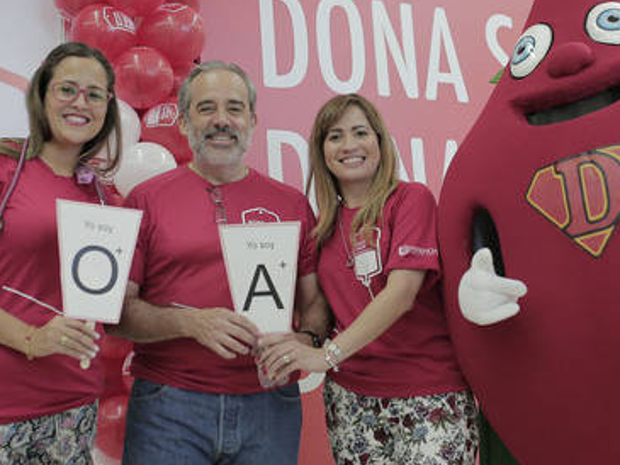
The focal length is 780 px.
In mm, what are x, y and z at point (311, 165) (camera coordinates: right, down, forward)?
(4, -145, 1682)

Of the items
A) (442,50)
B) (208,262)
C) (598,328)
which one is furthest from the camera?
(442,50)

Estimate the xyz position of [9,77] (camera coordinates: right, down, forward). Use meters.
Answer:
(-1.02, -0.53, 2.65)

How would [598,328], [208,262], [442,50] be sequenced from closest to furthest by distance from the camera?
[598,328]
[208,262]
[442,50]

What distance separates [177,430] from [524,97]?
0.91m

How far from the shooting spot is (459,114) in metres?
3.04

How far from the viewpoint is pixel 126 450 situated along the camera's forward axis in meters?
1.56

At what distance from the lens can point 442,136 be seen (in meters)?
3.00

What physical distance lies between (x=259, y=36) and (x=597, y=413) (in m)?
1.85

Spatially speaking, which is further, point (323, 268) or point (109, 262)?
point (323, 268)

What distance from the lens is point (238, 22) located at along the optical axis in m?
2.71

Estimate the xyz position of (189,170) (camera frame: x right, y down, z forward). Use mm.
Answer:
(-256, -132, 1659)

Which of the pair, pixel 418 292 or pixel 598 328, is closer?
pixel 598 328

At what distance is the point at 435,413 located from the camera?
150 cm

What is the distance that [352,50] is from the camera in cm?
289

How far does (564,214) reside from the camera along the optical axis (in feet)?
4.38

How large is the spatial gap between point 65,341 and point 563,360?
837 millimetres

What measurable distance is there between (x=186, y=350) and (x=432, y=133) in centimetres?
172

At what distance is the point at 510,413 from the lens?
1.45 metres

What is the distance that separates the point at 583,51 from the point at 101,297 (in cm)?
94

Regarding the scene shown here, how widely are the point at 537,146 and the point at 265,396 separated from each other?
72 cm

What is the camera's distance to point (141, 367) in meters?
1.59

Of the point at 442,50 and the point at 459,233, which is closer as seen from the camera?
the point at 459,233
